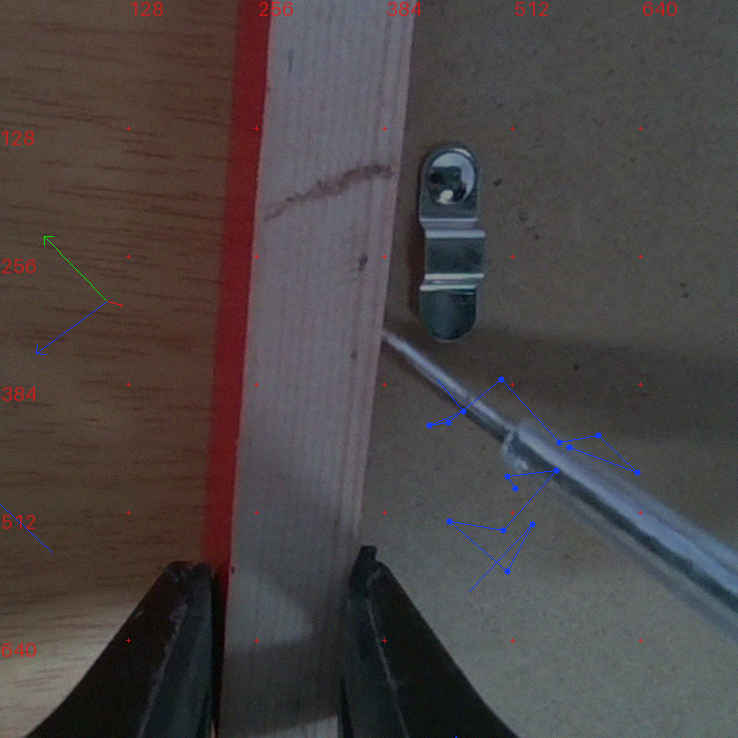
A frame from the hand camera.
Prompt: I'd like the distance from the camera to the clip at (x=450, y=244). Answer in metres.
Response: 0.090 metres

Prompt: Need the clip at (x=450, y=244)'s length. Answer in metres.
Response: 0.024 metres

